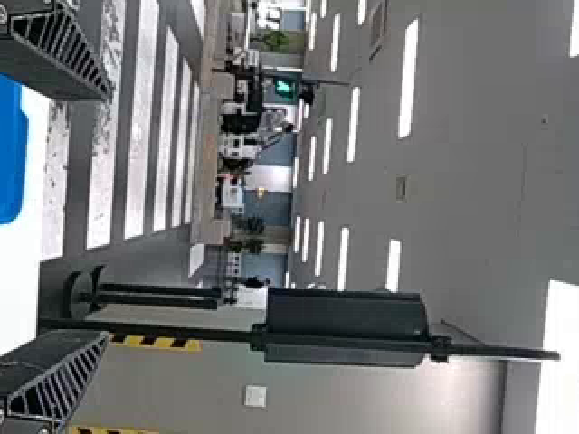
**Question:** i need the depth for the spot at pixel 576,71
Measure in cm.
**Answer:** 214 cm

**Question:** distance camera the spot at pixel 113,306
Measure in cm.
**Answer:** 248 cm

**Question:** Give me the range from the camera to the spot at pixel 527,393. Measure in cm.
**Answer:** 230 cm

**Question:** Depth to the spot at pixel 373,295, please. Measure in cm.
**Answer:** 180 cm

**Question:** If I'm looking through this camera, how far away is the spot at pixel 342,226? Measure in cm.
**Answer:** 676 cm

